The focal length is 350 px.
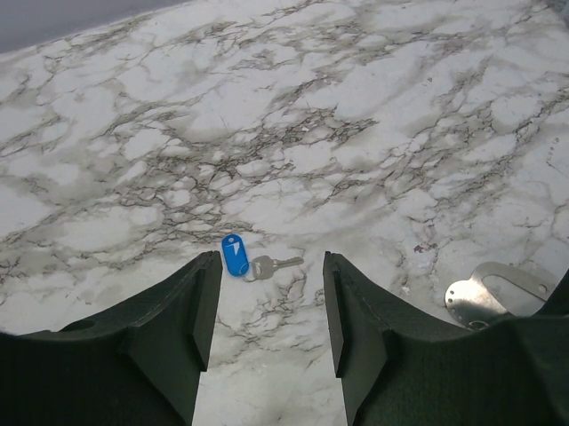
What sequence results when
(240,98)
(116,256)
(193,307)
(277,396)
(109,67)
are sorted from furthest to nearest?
(109,67), (240,98), (116,256), (277,396), (193,307)

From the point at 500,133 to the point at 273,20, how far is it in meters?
0.359

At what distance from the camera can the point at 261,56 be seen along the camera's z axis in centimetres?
49.3

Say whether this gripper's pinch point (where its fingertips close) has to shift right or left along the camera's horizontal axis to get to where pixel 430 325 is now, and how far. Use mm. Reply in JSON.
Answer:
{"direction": "right", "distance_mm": 37}

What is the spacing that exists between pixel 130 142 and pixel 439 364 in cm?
46.2

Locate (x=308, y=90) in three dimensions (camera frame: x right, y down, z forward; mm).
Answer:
(28, -168, 461)

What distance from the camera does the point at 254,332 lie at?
33.2 cm

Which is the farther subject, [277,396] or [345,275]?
[277,396]

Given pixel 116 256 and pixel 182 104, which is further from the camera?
pixel 182 104

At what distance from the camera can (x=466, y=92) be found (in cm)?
44.8

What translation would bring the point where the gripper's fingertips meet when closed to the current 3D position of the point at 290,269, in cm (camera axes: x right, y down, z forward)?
(1.0, 3.4, 20.8)

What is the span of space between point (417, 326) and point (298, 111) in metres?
0.407

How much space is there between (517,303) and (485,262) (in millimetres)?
46

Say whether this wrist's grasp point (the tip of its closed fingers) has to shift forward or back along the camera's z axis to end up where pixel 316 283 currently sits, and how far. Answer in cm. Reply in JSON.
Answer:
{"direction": "forward", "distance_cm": 20.1}

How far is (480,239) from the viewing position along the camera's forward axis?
0.362m

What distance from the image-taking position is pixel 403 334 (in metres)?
0.063

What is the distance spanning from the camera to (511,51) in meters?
0.476

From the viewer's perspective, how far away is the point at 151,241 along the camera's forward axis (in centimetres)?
37.7

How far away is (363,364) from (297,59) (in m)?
0.480

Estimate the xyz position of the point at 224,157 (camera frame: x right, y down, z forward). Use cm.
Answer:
(-7.6, -7.2, 42.0)

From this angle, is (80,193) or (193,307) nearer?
(193,307)

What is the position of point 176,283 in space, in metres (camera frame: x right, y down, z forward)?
(-0.033, 0.020, 0.103)

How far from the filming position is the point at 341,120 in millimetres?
437

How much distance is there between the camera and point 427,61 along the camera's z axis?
1.558ft

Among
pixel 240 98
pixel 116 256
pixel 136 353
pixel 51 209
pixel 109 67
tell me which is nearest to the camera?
pixel 136 353

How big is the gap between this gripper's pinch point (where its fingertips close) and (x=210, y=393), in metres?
0.223

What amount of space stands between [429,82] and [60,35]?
556 mm
